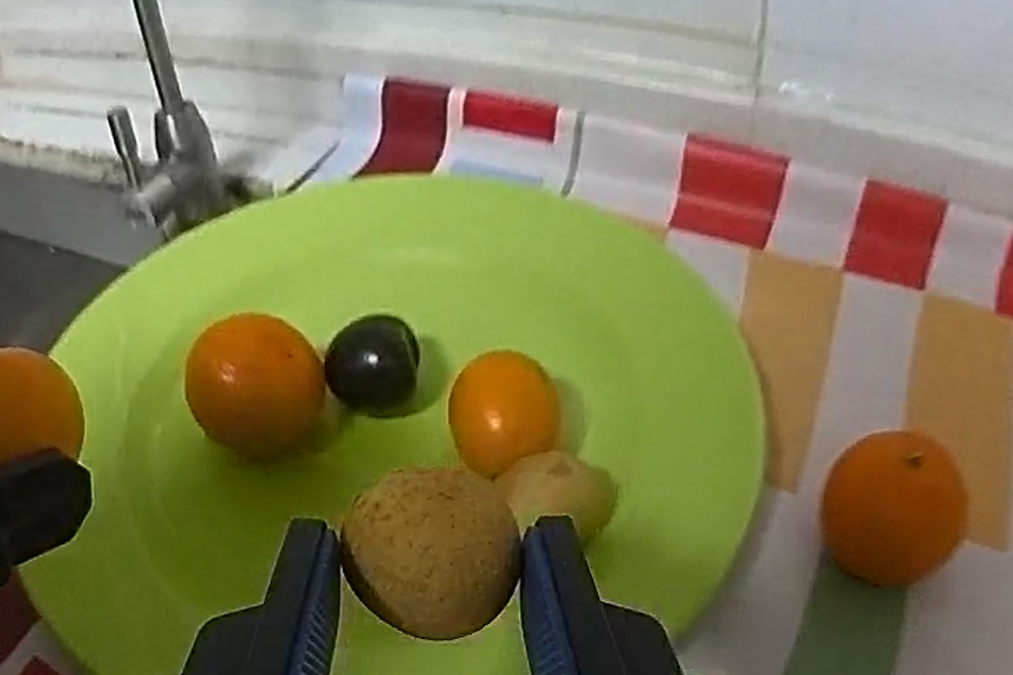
Q1. What distance separates the small yellow fruit at [551, 483] from the camera? I need it in cm. Return JSON.
A1. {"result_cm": 20.1}

Q2. The small dark fruit at [373, 356] width? I need it in cm. Return JSON.
A2. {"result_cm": 2.8}

Q3. Check which of the plate and the small dark fruit at [373, 356] is farther from the camera. Return JSON.
A3. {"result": "plate"}

